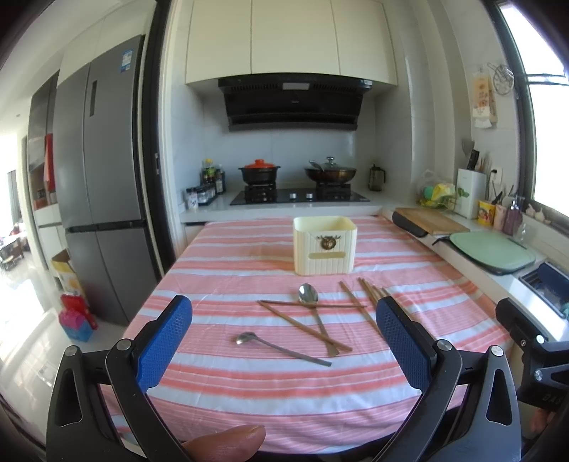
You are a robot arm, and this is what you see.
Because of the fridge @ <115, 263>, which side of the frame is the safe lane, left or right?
Right.

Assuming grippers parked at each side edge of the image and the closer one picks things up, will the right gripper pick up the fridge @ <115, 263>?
No.

